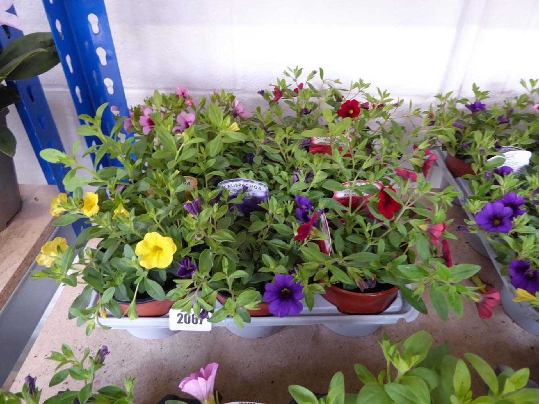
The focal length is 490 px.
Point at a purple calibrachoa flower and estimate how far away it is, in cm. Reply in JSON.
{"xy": [284, 296], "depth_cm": 56.7}
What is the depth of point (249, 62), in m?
0.94
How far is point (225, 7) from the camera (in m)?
0.86
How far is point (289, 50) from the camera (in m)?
0.92
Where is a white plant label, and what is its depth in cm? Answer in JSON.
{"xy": [514, 158], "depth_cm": 78.3}
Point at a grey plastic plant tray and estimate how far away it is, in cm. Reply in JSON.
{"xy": [276, 323], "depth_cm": 61.7}
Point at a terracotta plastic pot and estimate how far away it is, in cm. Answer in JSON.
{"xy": [360, 300], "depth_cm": 59.7}
